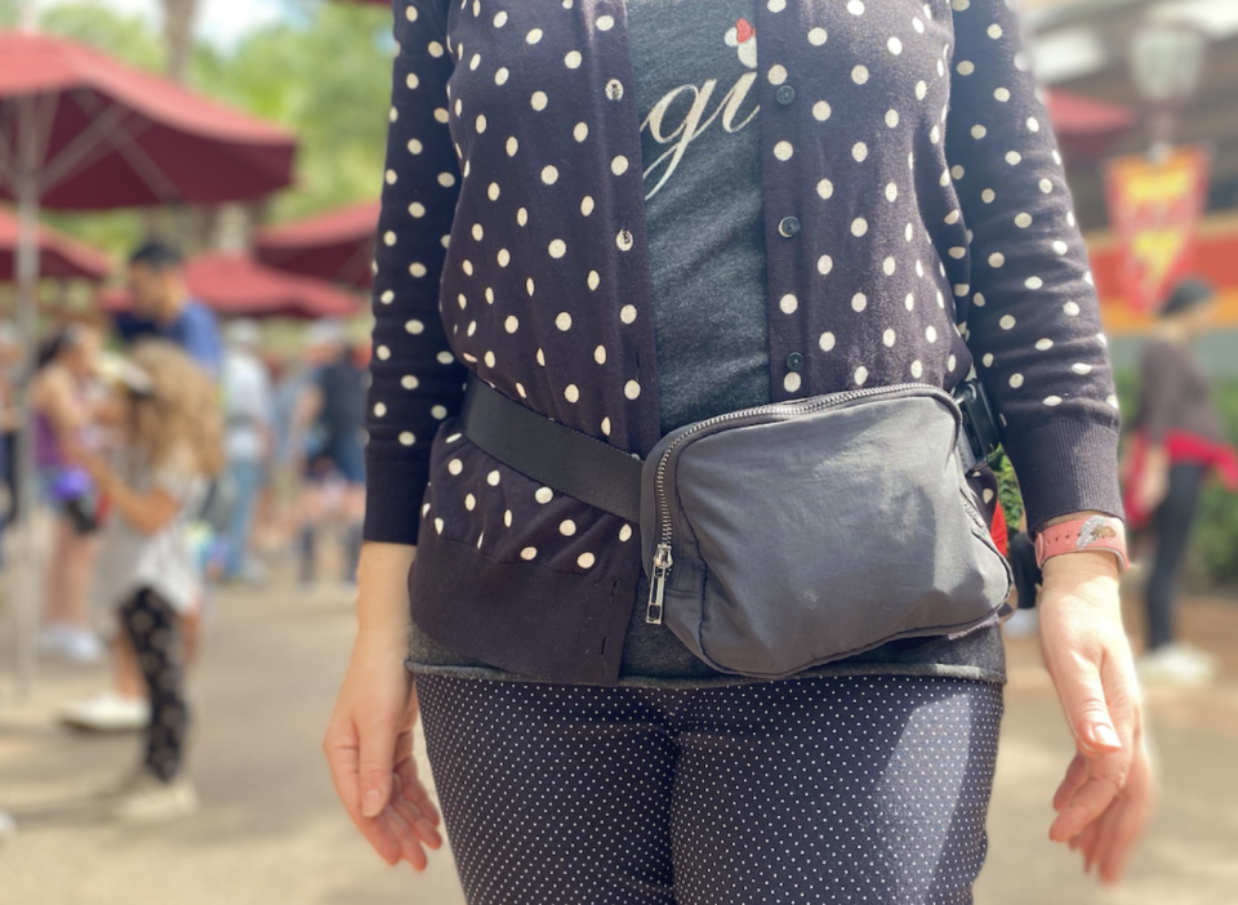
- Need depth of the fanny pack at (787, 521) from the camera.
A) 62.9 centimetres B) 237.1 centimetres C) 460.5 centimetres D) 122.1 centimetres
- D
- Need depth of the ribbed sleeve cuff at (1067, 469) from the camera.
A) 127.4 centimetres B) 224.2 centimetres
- A
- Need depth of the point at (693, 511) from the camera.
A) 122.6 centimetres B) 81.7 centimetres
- A
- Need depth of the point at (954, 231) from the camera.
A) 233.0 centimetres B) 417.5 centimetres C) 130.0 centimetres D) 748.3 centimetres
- C
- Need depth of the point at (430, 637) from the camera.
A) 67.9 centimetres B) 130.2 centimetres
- B
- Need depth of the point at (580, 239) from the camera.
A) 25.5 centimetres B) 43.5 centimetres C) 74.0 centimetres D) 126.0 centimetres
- D
